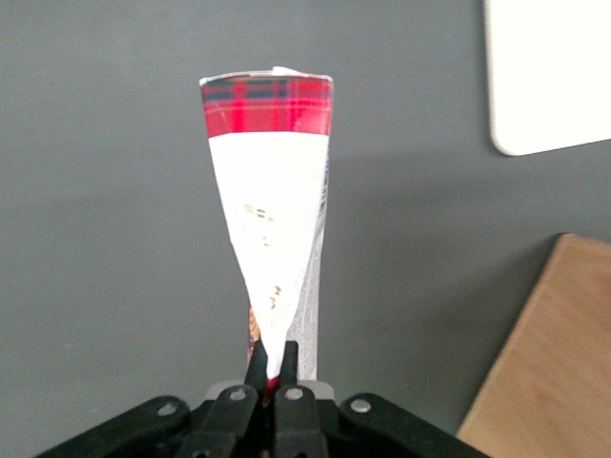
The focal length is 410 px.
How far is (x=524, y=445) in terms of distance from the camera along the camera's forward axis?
1.627 ft

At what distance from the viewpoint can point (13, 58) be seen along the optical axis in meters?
0.453

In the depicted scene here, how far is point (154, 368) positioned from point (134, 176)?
0.909 ft

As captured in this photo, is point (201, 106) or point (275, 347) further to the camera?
point (201, 106)

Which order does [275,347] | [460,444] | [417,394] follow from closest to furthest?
[460,444]
[275,347]
[417,394]

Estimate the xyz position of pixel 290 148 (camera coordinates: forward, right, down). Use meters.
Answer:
(0.137, -0.005, -0.027)

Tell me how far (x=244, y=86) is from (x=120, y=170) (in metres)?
0.413

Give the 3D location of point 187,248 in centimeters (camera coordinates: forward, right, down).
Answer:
(52.9, -15.3, 2.5)

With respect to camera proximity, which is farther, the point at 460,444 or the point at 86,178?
the point at 86,178

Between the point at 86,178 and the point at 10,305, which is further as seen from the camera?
the point at 10,305

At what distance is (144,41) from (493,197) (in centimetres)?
46.0

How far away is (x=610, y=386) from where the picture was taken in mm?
413

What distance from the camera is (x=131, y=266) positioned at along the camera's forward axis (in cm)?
53.4

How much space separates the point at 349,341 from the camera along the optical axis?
1.905ft

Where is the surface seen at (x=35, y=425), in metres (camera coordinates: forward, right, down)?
(0.603, -0.402, 0.293)

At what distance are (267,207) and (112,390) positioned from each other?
1.906 feet

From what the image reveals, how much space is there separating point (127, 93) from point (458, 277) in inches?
18.83

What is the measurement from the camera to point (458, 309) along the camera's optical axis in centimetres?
57.2

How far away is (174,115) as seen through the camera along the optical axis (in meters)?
0.479

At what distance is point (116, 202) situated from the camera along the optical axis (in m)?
0.507

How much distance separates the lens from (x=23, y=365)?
1.878ft

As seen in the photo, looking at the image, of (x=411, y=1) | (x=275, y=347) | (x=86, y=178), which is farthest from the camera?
(x=86, y=178)

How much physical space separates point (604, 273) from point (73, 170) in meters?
0.632
